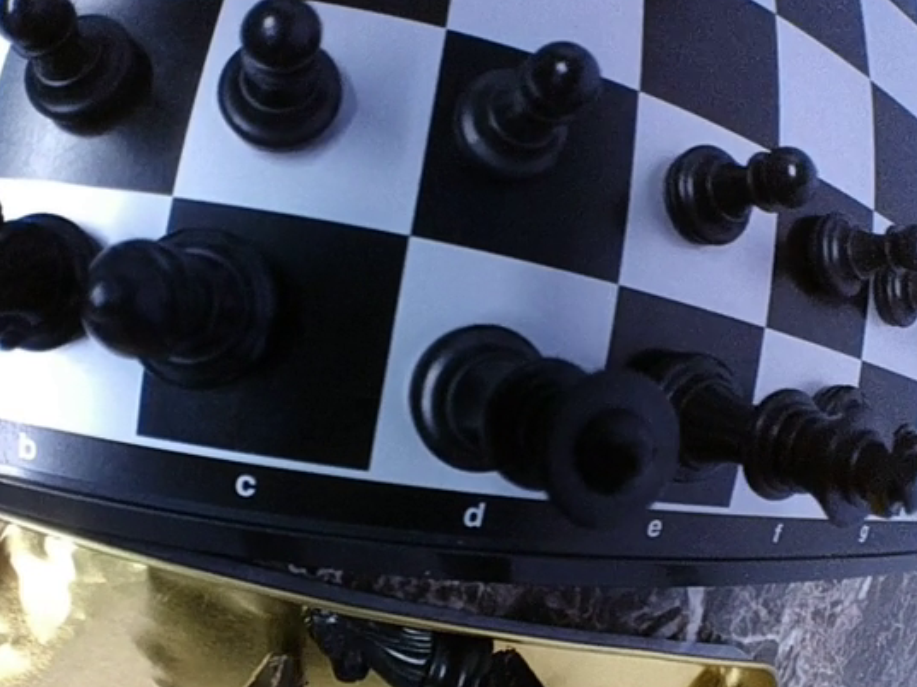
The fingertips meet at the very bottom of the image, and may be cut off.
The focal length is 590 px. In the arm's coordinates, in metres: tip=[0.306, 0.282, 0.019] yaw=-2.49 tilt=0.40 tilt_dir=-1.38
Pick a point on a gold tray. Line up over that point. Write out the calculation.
Gold tray: at (86, 663)
Where the gripper would land: (393, 680)
Error right in the image ≈ -0.056 m
Error up in the image ≈ 0.001 m
Image right, in the arm's axes = (cos(yaw), sin(yaw)) = (cos(-2.49), sin(-2.49)) = (-0.795, -0.606)
Image up, in the arm's axes = (-sin(yaw), cos(yaw)) = (0.606, -0.795)
Move = error right × image right + error up × image up = -0.056 × (-0.795, -0.606) + 0.001 × (0.606, -0.795) = (0.045, 0.033) m
Goal = tip + move = (0.306, 0.282) + (0.045, 0.033) = (0.351, 0.315) m
Distance to move = √(0.045² + 0.033²) = 0.056 m
Lined up already (within 0.02 m)? 0.056 ≥ 0.02, so no
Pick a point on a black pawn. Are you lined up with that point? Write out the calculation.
Black pawn: at (279, 91)
Where the gripper would land: (393, 680)
Error right in the image ≈ -0.017 m
Error up in the image ≈ 0.086 m
Image right, in the arm's axes = (cos(yaw), sin(yaw)) = (cos(-2.49), sin(-2.49)) = (-0.795, -0.606)
Image up, in the arm's axes = (-sin(yaw), cos(yaw)) = (0.606, -0.795)
Move = error right × image right + error up × image up = -0.017 × (-0.795, -0.606) + 0.086 × (0.606, -0.795) = (0.066, -0.058) m
Goal = tip + move = (0.306, 0.282) + (0.066, -0.058) = (0.372, 0.224) m
Distance to move = √(0.066² + (-0.058)²) = 0.088 m
Lined up (within 0.02 m)? 0.088 ≥ 0.02, so no
